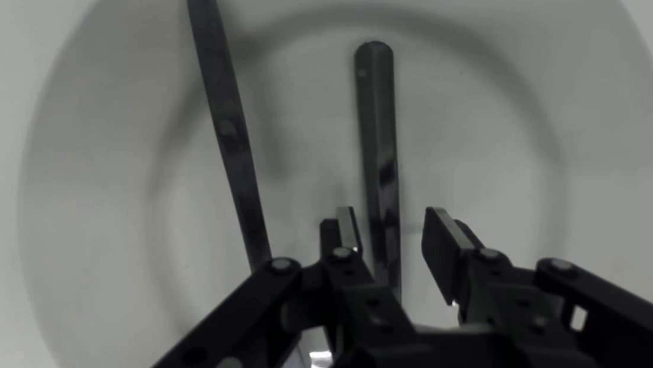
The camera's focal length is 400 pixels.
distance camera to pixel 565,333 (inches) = 3.4
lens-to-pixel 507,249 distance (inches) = 7.5
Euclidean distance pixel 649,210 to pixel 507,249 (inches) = 2.3
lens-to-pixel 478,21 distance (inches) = 6.7
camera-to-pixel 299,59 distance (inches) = 6.6
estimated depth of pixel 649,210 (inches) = 7.0
